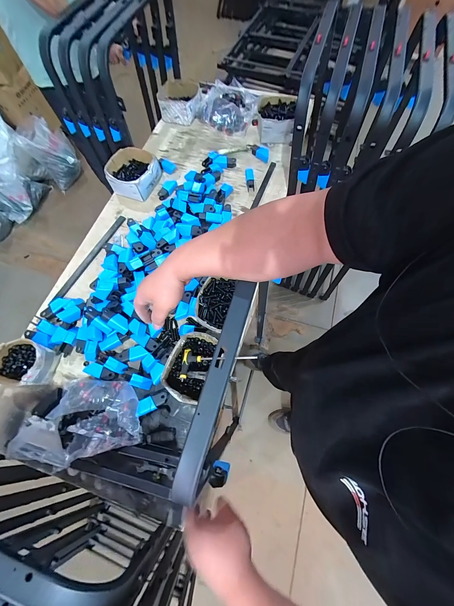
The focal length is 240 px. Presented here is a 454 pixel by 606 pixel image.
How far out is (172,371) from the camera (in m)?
0.610

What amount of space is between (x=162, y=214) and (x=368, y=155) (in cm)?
63.6

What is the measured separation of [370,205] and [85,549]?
1.616 meters

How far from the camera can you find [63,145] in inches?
83.54

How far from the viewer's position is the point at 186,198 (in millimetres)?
780

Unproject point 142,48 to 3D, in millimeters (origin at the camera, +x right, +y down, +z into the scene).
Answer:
(-431, -1290, 1203)

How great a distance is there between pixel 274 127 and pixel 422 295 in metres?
0.986

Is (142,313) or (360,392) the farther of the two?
(142,313)

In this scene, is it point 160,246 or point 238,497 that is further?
point 238,497

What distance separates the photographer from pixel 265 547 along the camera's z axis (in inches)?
42.02

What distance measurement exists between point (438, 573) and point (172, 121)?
4.671 ft

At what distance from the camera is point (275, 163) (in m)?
0.897

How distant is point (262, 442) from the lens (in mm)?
1265

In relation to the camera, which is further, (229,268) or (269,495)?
(269,495)

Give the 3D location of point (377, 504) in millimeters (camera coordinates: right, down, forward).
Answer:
(145, 195, 229)

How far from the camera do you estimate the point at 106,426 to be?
546 mm

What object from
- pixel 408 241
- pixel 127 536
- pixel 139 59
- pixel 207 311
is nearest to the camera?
pixel 408 241

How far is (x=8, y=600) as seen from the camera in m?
0.275

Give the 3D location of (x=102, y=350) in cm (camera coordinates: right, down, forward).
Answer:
(-34.1, 12.9, 64.8)

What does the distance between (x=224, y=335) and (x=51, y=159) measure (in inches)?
99.55

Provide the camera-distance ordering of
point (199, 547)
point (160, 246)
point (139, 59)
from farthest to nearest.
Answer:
point (139, 59) > point (160, 246) > point (199, 547)

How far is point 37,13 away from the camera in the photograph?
102.5cm

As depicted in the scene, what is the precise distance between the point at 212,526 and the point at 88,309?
1.792 feet
